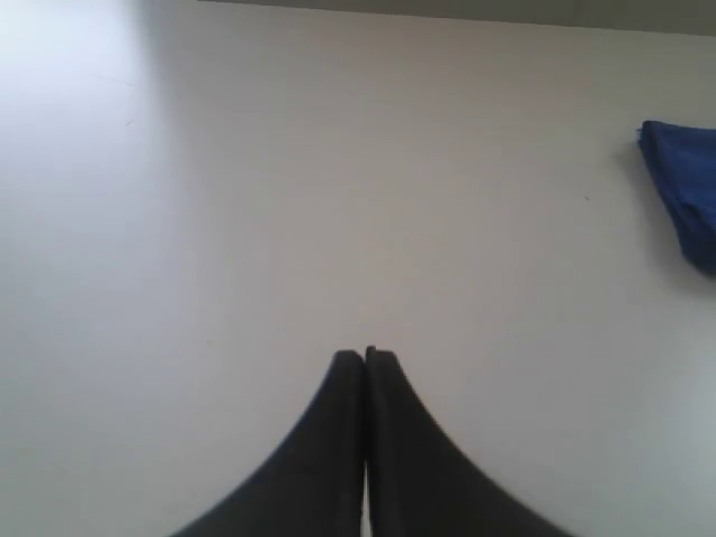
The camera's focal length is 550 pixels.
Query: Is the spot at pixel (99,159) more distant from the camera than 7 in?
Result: Yes
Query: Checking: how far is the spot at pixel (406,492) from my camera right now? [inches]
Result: 2.7 in from the camera.
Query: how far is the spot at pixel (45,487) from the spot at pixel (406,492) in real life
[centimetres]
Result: 21.8 cm
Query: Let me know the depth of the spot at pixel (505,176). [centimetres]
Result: About 42.1 cm from the camera.
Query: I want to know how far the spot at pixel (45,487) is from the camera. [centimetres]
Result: 22.6 cm or so.
